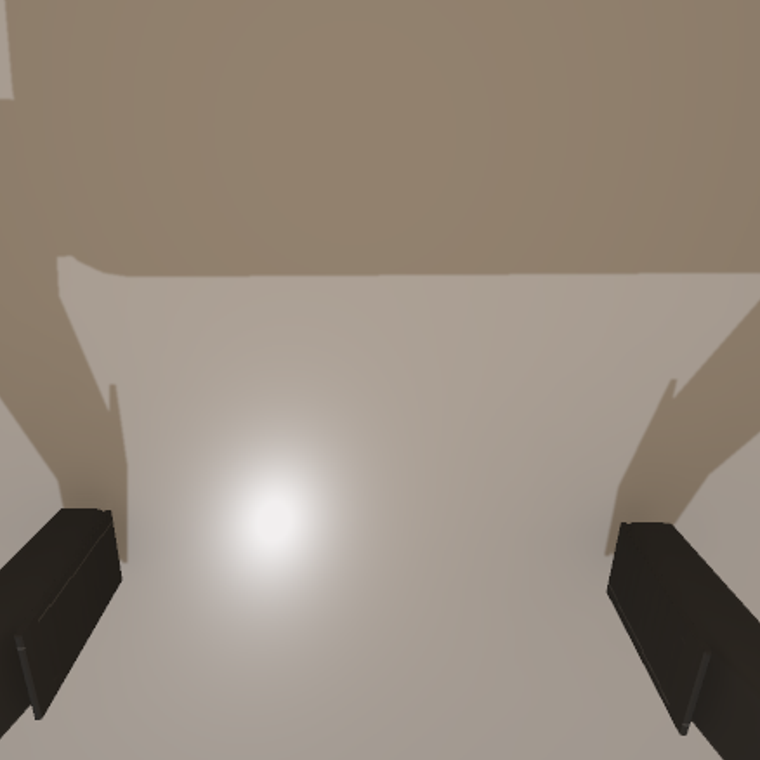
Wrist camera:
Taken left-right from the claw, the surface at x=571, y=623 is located 44 millimetres right.
